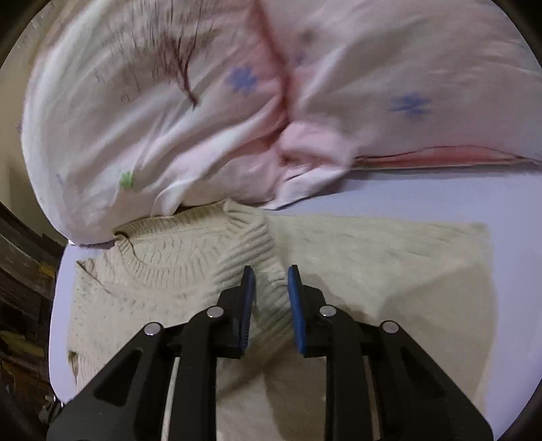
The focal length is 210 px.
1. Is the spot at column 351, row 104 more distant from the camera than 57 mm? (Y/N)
Y
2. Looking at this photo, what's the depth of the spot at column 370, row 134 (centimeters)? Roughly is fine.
About 15 cm.
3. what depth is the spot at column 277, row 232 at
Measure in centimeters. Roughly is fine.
It's roughly 15 cm from the lens.
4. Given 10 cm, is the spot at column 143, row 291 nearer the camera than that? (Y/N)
N
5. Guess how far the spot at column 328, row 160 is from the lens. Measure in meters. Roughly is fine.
The depth is 0.16 m.
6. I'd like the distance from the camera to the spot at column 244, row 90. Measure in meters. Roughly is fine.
Roughly 0.15 m.
